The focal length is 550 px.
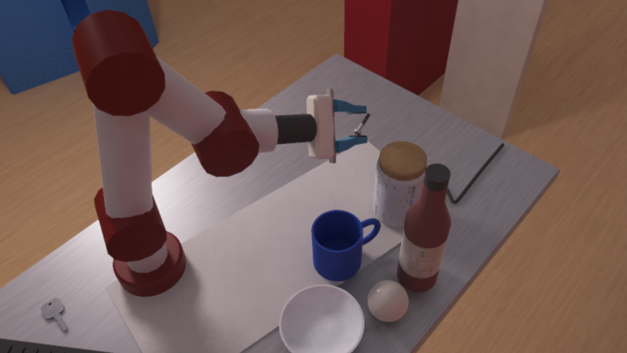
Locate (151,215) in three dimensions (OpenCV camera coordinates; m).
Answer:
(-0.212, 0.051, 0.723)

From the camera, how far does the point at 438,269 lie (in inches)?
30.62

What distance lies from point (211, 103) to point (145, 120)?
83 mm

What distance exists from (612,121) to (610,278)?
2.479 ft

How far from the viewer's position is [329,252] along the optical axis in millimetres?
765

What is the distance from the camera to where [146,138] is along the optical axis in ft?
2.112

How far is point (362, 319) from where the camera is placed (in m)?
0.749

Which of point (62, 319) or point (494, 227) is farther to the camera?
point (494, 227)

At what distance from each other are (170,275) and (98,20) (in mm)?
380

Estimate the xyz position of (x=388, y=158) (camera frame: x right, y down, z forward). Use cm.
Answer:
(11.1, -2.6, 80.5)

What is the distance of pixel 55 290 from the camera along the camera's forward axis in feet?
2.718

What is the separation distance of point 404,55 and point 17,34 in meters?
1.545

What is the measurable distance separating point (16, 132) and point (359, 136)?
1.900m

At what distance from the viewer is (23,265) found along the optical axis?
181.5 centimetres

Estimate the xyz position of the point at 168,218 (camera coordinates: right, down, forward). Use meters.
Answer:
(-0.238, 0.069, 0.910)

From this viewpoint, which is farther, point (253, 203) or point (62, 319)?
point (253, 203)

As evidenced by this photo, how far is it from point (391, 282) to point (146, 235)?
335mm

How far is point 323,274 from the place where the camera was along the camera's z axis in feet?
2.682

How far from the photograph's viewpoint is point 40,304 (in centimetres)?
81.5

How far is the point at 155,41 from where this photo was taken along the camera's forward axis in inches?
101.64
